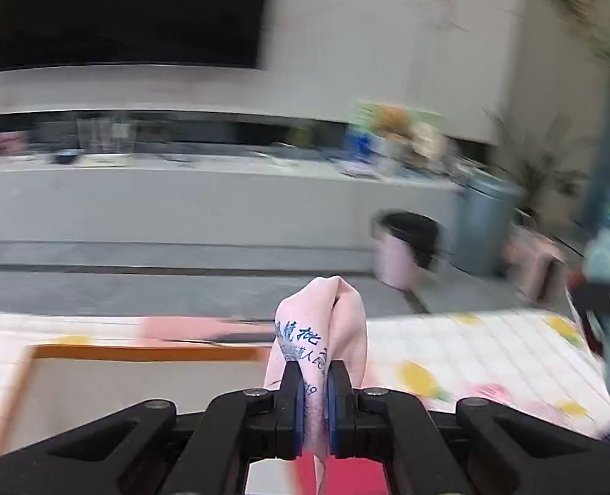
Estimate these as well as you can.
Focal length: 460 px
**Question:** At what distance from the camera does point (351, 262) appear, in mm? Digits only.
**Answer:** 1766

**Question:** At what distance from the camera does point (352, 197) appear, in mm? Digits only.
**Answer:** 1779

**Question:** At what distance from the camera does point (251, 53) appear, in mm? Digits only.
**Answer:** 1619

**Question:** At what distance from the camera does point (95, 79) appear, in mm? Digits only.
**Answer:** 1617

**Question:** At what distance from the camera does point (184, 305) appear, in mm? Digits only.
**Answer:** 1355

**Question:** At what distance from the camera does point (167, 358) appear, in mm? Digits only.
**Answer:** 361

